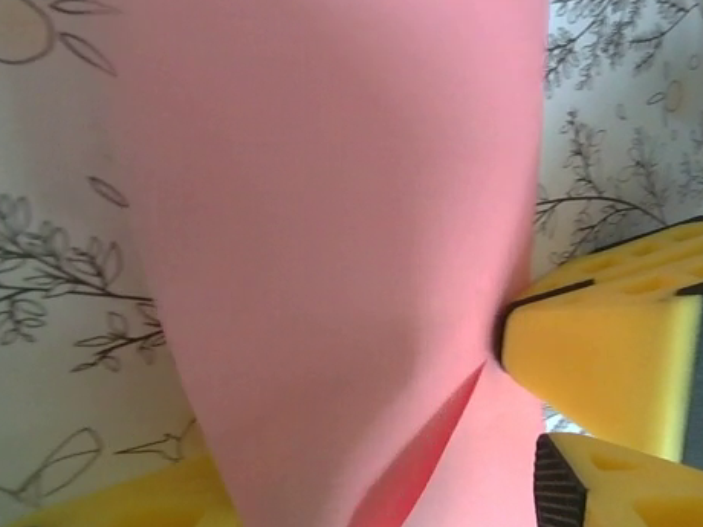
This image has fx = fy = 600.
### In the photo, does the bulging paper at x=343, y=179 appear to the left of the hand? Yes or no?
Yes

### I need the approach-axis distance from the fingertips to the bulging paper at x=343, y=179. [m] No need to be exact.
0.02 m

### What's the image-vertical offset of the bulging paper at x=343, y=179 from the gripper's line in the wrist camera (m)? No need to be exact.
Up: 0.04 m

